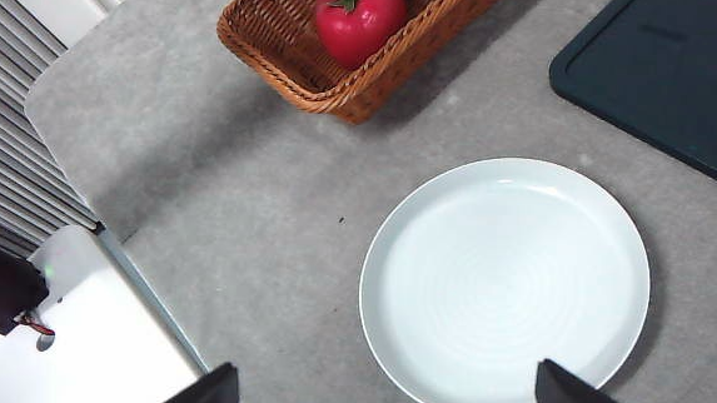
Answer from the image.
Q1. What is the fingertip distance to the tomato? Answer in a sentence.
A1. The tomato is 410 millimetres away.

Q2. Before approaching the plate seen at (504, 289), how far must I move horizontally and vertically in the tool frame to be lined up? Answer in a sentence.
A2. The gripper should go 79 millimetres right and 93 millimetres down.

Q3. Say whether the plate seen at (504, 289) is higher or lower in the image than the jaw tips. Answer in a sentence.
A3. In the image, the plate seen at (504, 289) appears higher than the jaw tips.

